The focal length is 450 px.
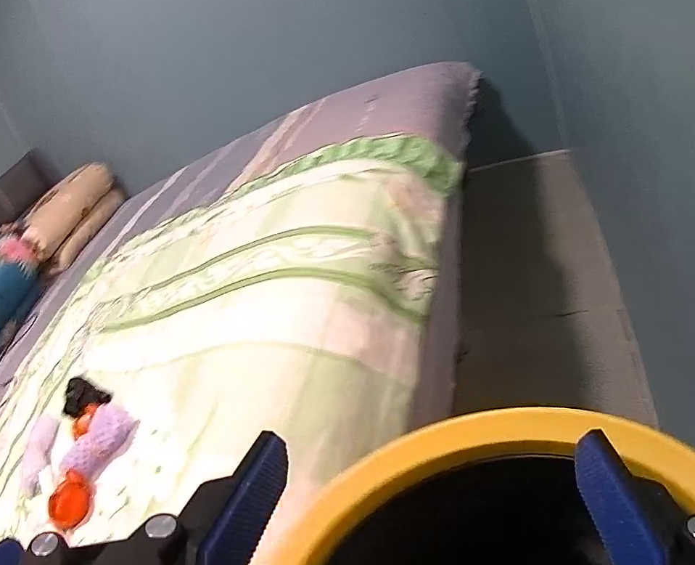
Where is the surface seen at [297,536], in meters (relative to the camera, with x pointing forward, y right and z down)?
(0.222, -0.034, 0.140)

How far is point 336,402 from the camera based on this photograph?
0.364 metres

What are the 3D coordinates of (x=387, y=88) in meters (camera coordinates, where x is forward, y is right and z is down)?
(1.283, 0.103, -0.596)

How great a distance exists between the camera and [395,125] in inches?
36.64

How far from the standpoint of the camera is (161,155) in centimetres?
198.3

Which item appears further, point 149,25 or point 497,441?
point 149,25

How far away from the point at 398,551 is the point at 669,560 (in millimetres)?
225

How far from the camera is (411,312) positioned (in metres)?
0.485

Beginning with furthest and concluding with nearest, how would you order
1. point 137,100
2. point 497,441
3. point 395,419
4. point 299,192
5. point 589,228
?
point 137,100, point 589,228, point 299,192, point 395,419, point 497,441

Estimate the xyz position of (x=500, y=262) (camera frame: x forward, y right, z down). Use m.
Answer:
(1.176, 0.419, -0.058)

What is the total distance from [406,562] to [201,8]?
1898mm

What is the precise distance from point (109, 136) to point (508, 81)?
187.7 centimetres

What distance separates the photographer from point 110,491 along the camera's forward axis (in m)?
0.381

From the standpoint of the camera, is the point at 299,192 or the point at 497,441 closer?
the point at 497,441

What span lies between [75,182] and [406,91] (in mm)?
1675

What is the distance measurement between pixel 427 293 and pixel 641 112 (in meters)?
0.355

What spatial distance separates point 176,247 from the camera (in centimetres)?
83.0

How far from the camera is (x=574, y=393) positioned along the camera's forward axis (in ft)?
2.522

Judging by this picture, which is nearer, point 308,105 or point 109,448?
point 109,448

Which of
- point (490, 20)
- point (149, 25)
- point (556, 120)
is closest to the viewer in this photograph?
point (490, 20)

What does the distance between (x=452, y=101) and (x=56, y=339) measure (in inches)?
45.48

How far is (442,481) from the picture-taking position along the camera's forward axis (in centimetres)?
23.0

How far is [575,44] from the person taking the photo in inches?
29.04
